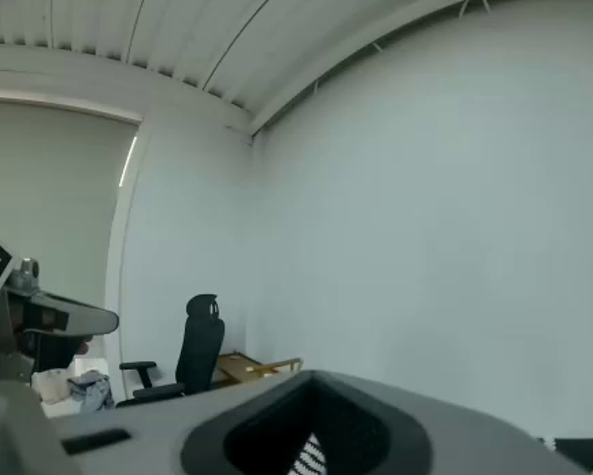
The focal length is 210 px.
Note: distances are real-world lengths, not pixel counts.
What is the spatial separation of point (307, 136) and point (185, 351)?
5.715 feet

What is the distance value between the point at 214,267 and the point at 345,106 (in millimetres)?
1507

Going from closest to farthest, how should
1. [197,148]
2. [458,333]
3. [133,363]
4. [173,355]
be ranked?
1. [458,333]
2. [133,363]
3. [173,355]
4. [197,148]

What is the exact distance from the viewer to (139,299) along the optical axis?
1214 mm

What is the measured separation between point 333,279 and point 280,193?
2.792 feet

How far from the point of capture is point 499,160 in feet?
1.93

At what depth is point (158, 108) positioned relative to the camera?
1483 millimetres

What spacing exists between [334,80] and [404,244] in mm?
1421

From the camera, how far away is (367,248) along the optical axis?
3.153ft

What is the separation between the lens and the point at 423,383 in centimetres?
59.9

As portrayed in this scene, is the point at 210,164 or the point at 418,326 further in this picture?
the point at 210,164

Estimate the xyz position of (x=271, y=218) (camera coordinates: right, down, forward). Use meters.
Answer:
(-0.192, -0.150, 1.632)

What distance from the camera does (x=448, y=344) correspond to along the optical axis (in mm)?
586

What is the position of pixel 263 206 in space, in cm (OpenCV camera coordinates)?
(-27.6, -26.6, 176.3)

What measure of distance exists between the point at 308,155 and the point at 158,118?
1.28m

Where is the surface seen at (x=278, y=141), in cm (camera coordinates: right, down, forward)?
(-16.5, -85.9, 182.7)

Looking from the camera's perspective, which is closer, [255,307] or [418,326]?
[418,326]

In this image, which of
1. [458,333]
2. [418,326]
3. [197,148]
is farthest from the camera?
[197,148]

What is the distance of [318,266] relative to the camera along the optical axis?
1.17 m

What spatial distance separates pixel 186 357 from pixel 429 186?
1660 millimetres

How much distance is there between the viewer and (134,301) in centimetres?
119.3

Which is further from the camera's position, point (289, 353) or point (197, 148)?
point (197, 148)

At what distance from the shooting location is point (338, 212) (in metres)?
1.15
